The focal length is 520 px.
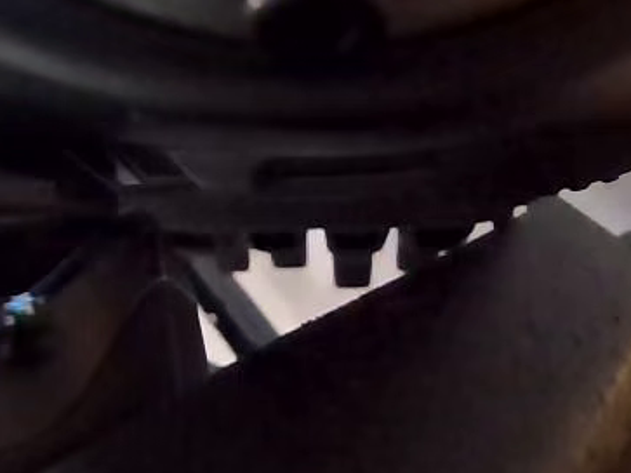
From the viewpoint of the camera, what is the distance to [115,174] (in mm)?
54

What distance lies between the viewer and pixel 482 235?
10.0 centimetres

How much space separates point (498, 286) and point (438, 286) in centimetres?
1.1

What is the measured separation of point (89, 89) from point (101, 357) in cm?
2.4

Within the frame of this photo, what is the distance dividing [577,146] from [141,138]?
4.1 cm

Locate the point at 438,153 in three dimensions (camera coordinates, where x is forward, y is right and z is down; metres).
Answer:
(0.052, 0.012, -0.008)

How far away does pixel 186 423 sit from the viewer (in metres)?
0.04

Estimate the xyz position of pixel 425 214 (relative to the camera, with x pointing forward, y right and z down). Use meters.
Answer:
(0.063, 0.013, -0.002)

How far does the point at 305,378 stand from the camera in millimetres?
53

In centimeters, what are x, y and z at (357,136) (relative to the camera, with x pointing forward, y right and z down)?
(4.9, 0.4, -0.9)

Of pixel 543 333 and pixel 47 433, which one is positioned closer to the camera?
pixel 47 433

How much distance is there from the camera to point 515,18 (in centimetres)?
4.7

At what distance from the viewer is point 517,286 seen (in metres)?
0.08

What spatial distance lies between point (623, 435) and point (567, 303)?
0.02 meters

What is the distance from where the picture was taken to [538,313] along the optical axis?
0.08 m

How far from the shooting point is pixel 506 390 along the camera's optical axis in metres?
0.06

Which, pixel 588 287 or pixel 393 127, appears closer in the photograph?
pixel 393 127

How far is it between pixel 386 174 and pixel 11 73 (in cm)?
3.6

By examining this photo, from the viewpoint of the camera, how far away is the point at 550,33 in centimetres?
4.7
